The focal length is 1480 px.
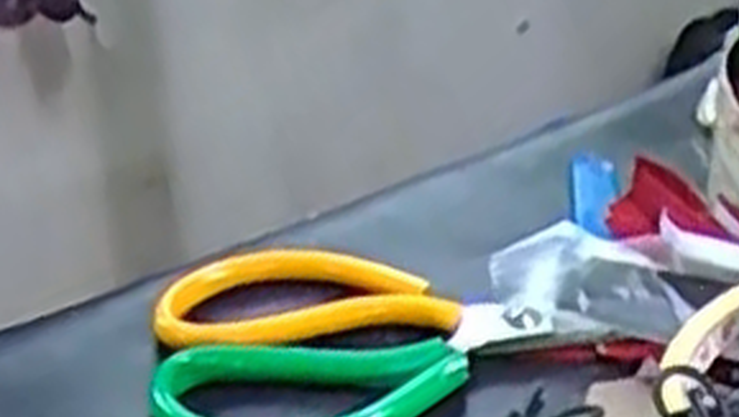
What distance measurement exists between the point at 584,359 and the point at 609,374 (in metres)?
0.011

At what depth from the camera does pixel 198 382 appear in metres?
0.470

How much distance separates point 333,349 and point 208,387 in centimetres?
4.5

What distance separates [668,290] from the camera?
1.584 ft

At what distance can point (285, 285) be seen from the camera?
52.3cm

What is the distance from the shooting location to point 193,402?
0.463 m

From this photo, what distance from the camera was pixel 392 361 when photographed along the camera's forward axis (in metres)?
0.471

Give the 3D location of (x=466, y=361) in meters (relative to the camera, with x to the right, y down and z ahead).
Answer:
(0.031, 0.049, 0.469)

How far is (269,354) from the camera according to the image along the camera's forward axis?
0.483m

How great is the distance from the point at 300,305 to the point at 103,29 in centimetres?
76.5

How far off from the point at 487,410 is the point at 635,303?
0.201 feet

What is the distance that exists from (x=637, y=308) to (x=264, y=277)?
0.431ft

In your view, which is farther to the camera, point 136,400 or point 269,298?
point 269,298

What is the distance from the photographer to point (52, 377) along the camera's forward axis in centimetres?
48.4

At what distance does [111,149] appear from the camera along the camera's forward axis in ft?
4.306

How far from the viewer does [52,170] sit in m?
1.263

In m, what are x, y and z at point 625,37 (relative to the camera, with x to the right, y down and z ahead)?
(0.311, -0.208, 1.807)

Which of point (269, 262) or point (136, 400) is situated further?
point (269, 262)

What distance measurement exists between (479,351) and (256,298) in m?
0.087

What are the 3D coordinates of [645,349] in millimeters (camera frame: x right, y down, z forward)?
(90, 46, 482)
